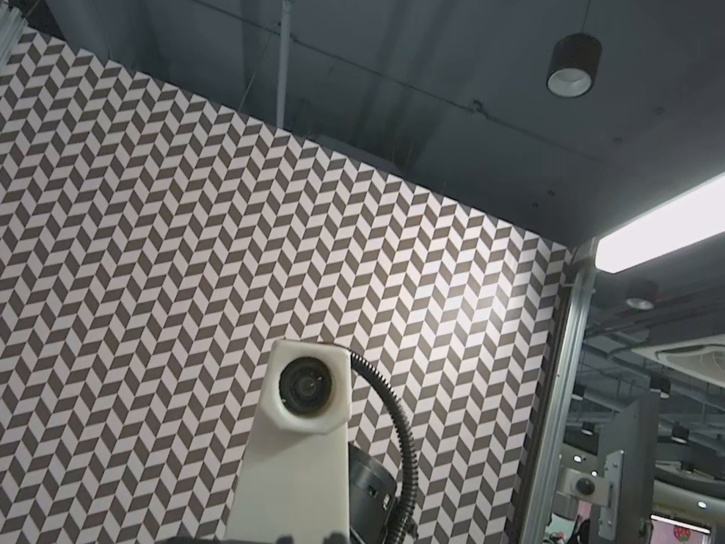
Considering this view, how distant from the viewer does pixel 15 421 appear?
617 millimetres

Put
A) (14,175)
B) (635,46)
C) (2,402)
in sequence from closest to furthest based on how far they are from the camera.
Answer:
(2,402), (14,175), (635,46)

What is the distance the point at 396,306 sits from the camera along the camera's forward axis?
78.9 cm

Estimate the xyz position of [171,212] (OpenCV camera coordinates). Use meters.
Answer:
(-0.295, -0.082, 0.728)

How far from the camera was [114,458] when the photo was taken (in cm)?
64.1

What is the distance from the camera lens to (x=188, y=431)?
67.3cm

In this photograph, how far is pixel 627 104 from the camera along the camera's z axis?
255.6 centimetres

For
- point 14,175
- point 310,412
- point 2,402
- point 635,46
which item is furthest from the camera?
point 635,46

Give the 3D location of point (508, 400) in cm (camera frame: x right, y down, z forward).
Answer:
(21.9, 18.7, 80.1)

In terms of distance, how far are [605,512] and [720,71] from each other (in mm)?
2146

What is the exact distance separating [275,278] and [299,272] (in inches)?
1.54

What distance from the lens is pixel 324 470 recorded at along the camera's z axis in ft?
0.614

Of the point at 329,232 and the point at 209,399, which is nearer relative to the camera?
the point at 209,399

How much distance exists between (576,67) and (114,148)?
1.657 meters

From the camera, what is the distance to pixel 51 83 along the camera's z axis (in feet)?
2.365

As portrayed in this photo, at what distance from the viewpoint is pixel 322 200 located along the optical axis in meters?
0.794

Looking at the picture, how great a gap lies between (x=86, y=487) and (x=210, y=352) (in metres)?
0.241

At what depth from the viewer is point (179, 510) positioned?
2.132ft

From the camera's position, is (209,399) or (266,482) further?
(209,399)

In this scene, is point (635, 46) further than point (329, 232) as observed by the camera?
Yes

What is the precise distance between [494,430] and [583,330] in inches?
8.03

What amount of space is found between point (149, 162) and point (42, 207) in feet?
0.561

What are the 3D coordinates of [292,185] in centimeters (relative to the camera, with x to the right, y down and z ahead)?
(-11.3, -12.7, 78.6)
